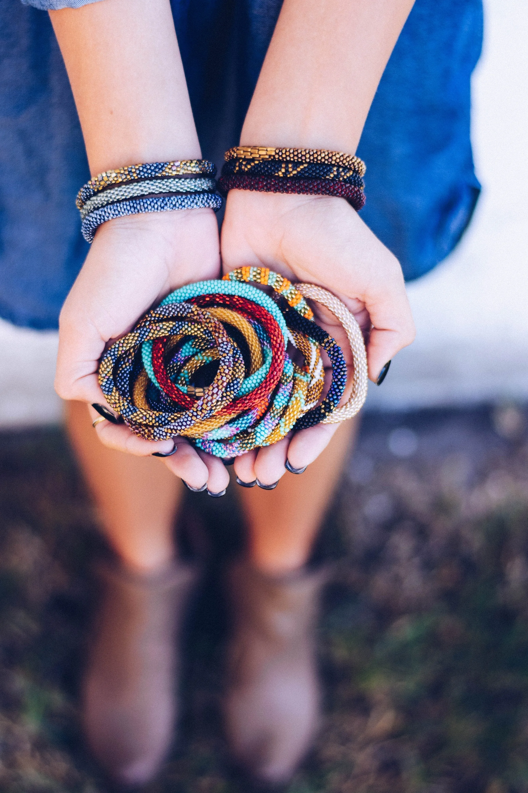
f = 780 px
How far would I have to move to get from the maroon beaded bracelet at (x=292, y=186) to the navy blue beaded bracelet at (x=147, y=207) in a straight line? -> 6.6cm
Checking: how far is the maroon beaded bracelet at (x=292, y=186) from my camera right now? -> 35.3cm
longest dimension the maroon beaded bracelet at (x=292, y=186) -> 6.6cm
How long is it, the navy blue beaded bracelet at (x=147, y=207)? -> 6.2cm
